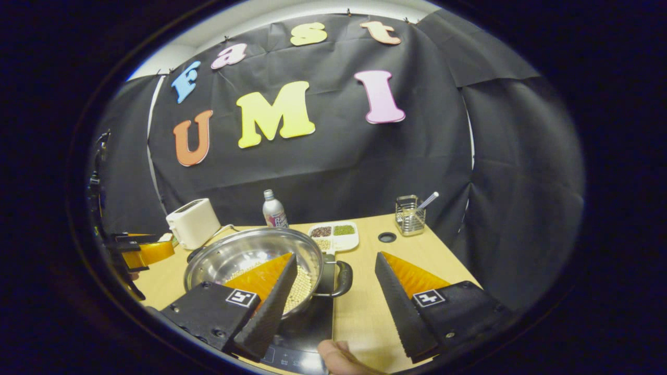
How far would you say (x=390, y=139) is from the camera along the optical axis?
2.042 feet

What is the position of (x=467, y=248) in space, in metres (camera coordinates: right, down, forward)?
(0.744, 0.359, 0.667)

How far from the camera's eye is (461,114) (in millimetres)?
522

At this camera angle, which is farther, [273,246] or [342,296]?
[273,246]

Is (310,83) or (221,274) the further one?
(310,83)

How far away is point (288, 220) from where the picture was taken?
74.9 cm

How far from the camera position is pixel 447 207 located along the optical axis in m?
0.68

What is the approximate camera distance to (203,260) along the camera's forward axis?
241 mm

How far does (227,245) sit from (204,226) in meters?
0.36

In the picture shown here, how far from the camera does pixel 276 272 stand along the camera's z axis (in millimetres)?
106

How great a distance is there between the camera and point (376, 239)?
0.45 meters

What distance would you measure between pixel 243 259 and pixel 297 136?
1.842ft

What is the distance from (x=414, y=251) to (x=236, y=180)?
2.505ft

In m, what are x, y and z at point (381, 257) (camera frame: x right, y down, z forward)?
(0.039, 0.062, 0.126)

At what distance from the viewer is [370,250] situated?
1.334 feet

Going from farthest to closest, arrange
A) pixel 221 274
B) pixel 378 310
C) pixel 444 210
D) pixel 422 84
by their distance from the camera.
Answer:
pixel 444 210 > pixel 422 84 > pixel 221 274 > pixel 378 310

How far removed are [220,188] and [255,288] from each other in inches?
31.45

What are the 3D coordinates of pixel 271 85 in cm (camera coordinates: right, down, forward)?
(-29.3, -56.0, 58.8)

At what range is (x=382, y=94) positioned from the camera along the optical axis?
559 millimetres

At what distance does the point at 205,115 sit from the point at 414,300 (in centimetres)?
99.8

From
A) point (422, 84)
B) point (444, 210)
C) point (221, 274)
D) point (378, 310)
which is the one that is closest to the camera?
point (378, 310)

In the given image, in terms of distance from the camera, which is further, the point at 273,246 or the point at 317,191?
the point at 317,191

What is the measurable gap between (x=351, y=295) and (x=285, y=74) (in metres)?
0.94
